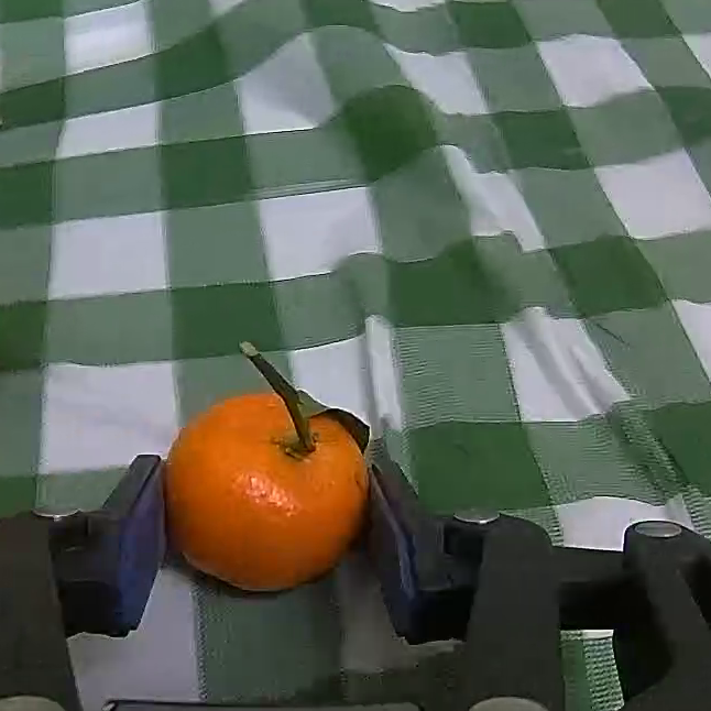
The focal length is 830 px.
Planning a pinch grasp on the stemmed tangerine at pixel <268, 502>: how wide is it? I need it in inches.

I'd say 1.4 in.

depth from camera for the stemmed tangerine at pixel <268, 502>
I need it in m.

Approximately 0.125 m.

